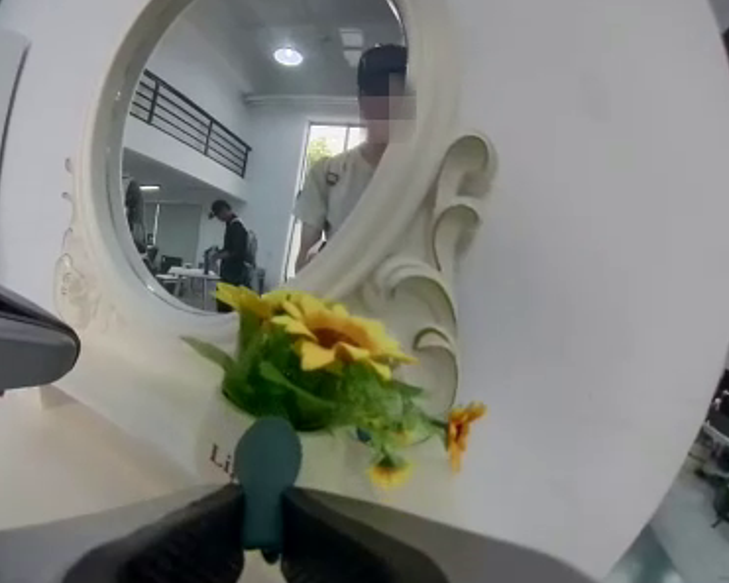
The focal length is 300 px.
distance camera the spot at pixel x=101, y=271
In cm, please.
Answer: about 32.9 centimeters
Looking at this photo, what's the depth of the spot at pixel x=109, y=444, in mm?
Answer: about 255 millimeters
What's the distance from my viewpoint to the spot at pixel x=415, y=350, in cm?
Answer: about 28.4 centimeters
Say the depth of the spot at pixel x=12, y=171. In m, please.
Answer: about 0.531 meters
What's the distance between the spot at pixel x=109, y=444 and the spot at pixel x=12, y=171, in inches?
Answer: about 42.3 inches
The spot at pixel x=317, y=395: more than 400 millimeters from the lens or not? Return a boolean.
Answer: false
